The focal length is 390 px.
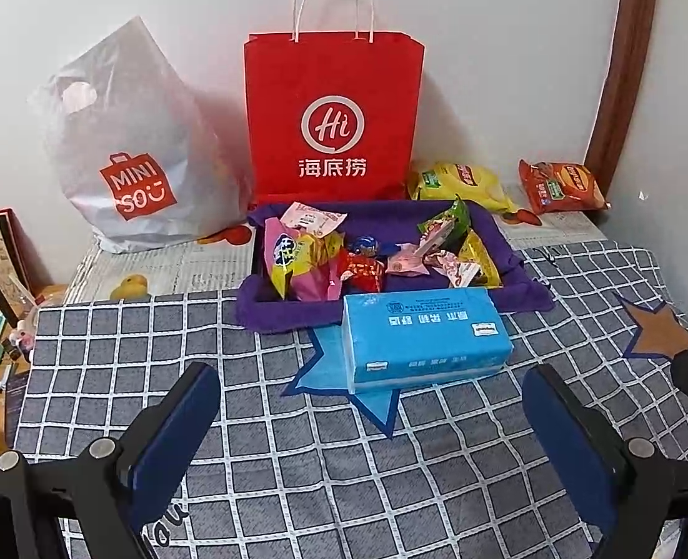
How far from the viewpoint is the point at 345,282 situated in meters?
0.456

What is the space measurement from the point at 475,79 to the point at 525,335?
17.41 inches

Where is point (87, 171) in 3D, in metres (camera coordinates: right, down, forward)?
(-0.347, -0.138, 0.416)

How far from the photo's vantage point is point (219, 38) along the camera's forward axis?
18.64 inches

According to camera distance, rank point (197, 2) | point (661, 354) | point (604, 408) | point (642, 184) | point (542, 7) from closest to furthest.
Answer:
point (604, 408) → point (661, 354) → point (197, 2) → point (542, 7) → point (642, 184)

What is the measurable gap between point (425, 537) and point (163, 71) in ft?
1.798

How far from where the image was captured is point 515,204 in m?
0.652

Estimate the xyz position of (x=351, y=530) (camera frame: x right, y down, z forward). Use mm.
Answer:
(2, 200, 259)

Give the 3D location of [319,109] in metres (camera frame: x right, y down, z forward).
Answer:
(-0.035, -0.221, 0.465)

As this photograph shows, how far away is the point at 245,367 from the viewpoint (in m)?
0.381

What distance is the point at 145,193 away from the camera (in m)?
0.458

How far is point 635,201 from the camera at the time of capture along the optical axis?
611 mm

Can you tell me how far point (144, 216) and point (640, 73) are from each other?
0.917 metres

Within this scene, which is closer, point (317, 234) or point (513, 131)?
point (317, 234)

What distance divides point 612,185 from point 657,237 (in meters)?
0.170

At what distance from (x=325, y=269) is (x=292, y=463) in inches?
8.73

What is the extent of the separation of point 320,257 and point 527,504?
1.103ft

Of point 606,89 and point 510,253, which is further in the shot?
point 606,89

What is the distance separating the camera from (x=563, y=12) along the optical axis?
0.485 meters

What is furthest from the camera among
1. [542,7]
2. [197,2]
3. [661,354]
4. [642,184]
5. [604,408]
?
[642,184]

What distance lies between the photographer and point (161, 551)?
0.231 meters

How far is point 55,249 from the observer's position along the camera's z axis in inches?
26.07

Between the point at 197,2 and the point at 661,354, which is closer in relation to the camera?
the point at 661,354
